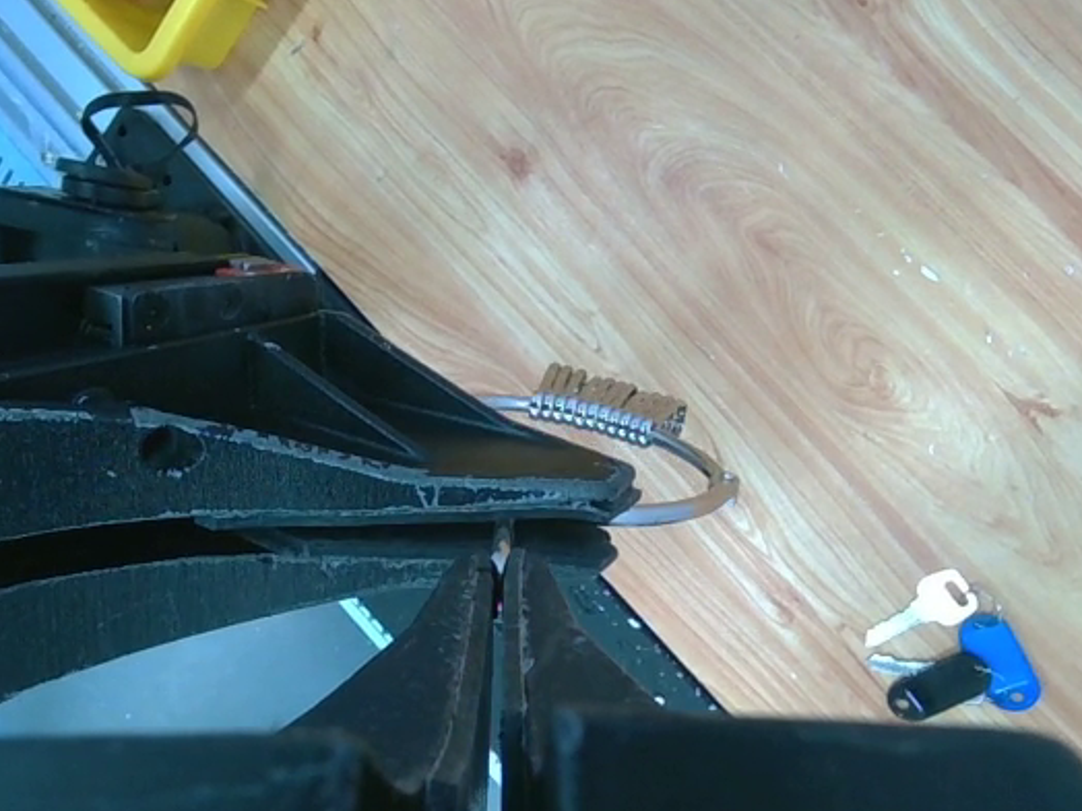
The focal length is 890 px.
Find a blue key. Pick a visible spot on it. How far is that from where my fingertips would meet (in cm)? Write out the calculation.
Where the fingertips would meet: pixel (459, 564), depth ≈ 14.9 cm
Blue key: pixel (988, 636), depth ≈ 40.6 cm
Ahead = object depth - fingertip depth = 40.6 - 14.9 = 25.7 cm
Right of the fingertips ≈ 23.3 cm
Down from the fingertips ≈ 6.5 cm
Total distance = sqrt(ahead^2 + right^2 + down^2) = sqrt(25.7^2 + 23.3^2 + 6.5^2) = 35.3 cm
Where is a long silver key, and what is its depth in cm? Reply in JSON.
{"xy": [944, 605], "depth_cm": 41.1}
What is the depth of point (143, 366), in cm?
15.5
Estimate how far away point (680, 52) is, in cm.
40.5
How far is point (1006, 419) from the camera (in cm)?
39.0
